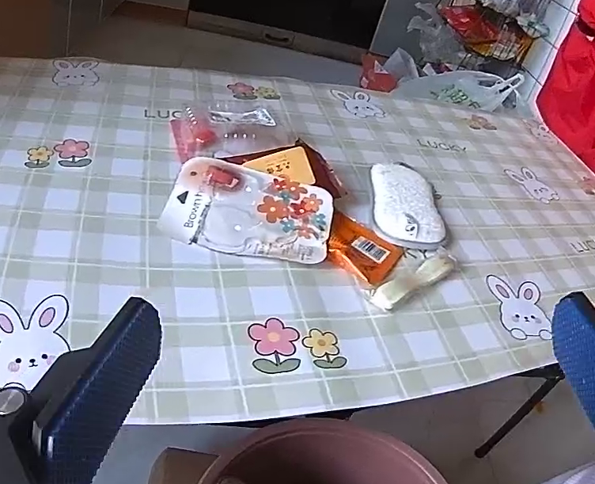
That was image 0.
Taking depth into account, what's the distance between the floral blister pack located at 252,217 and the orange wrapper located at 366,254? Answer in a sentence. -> The real-world distance between the floral blister pack located at 252,217 and the orange wrapper located at 366,254 is approximately 124 mm.
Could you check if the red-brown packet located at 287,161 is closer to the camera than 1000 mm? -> yep
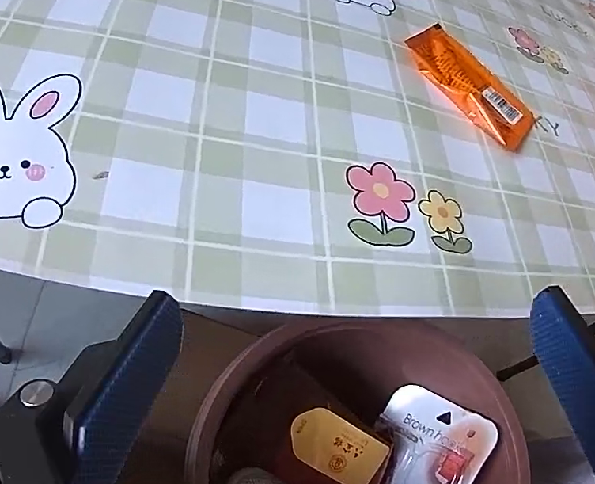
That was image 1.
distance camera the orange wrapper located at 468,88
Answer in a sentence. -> The depth at the orange wrapper located at 468,88 is 333 mm.
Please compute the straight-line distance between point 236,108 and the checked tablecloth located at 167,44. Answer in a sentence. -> A string stretched from point 236,108 to the checked tablecloth located at 167,44 would measure 62 mm.
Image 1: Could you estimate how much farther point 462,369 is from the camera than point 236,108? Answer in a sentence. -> Subtracting the depth of point 236,108 from that of point 462,369 gives 112 mm.
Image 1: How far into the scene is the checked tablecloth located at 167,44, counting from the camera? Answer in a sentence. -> Along the camera's viewing axis, the checked tablecloth located at 167,44 is 266 mm out.
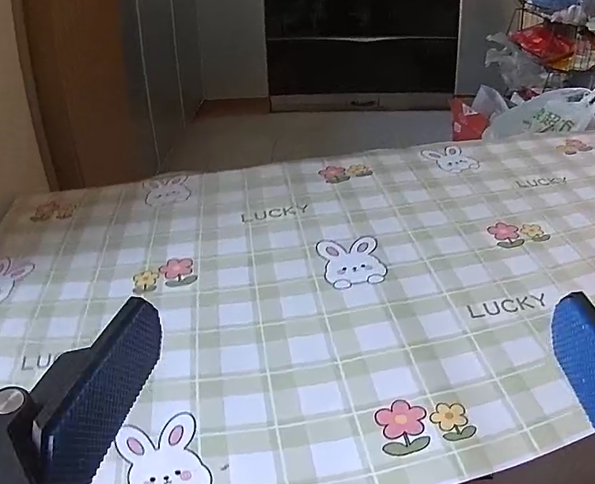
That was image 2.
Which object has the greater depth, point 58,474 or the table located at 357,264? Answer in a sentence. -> Given point 58,474 and the table located at 357,264, the farther one from the lens is the table located at 357,264.
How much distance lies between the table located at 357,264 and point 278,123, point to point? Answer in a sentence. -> The table located at 357,264 and point 278,123 sit about 1731 mm from each other.
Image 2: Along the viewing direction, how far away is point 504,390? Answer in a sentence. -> The camera is separated from point 504,390 by 395 mm.
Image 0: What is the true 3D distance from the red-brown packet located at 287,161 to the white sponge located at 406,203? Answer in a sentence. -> The real-world distance between the red-brown packet located at 287,161 and the white sponge located at 406,203 is approximately 150 mm.
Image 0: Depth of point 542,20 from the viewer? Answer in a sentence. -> Point 542,20 sits 1535 mm from the camera.
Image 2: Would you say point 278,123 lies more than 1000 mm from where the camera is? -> yep
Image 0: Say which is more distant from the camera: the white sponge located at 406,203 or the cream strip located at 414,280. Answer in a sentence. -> Between the white sponge located at 406,203 and the cream strip located at 414,280, the one lying at greater depth is the white sponge.
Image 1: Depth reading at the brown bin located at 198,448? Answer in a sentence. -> The distance from the camera to the brown bin located at 198,448 comes out to 269 mm.
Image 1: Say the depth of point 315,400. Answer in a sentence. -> By my estimate, point 315,400 is 355 mm from the camera.
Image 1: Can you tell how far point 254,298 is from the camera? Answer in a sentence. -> The distance from the camera to point 254,298 is 214 mm.
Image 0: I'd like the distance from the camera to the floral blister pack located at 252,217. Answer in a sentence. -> Measured from the camera, the floral blister pack located at 252,217 is 487 mm away.
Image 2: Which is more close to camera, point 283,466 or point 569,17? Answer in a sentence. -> Of point 283,466 and point 569,17, nearest the camera position is point 283,466.
